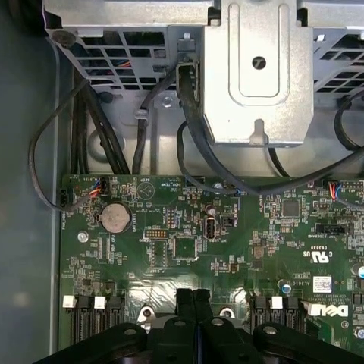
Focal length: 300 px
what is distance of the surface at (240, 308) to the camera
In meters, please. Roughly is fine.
The camera is 0.21 m from the surface at (240, 308).
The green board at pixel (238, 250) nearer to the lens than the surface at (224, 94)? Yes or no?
no
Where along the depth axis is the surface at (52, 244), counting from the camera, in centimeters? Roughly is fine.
I'd estimate 20 cm.
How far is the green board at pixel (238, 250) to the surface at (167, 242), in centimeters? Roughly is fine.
About 5 cm apart.
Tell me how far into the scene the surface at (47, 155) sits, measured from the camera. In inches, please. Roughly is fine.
I'd estimate 8 in.
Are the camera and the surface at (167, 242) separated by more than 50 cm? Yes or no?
no
